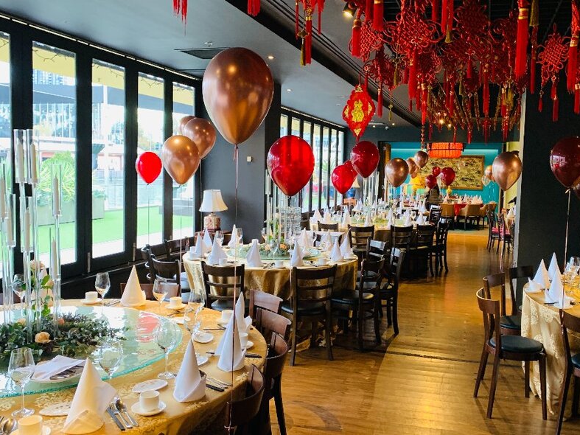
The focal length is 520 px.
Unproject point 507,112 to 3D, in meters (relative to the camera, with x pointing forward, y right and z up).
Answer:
(10.22, 4.28, 2.07)

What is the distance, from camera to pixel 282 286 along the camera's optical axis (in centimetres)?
545

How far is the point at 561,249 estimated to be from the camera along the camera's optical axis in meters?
6.73

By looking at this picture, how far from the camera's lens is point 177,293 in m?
4.17

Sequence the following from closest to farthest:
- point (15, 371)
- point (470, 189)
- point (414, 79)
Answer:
point (15, 371) → point (414, 79) → point (470, 189)

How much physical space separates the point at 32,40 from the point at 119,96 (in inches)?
63.0

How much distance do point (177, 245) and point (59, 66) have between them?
99.7 inches

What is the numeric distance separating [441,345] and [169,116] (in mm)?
5409

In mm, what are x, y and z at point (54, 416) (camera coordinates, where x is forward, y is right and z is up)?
(2063, -917, -775)

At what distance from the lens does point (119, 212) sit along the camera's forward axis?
24.3ft

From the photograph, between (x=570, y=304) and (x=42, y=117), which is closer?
(x=570, y=304)

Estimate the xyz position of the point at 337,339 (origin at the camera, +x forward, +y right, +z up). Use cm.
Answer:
(595, 55, -139)

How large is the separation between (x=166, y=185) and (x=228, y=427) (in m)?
6.72

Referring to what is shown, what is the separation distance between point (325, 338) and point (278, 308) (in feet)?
6.63

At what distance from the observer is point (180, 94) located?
8.86 m

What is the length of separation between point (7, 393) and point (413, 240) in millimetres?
7868

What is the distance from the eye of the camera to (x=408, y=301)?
7753 mm

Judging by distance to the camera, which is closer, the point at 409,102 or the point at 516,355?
the point at 516,355

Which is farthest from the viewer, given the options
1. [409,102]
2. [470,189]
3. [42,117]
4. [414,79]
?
[470,189]

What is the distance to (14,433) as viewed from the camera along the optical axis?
6.18 feet

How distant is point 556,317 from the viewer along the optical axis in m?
3.98

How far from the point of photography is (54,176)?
2618 mm

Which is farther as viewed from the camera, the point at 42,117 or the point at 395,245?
the point at 395,245
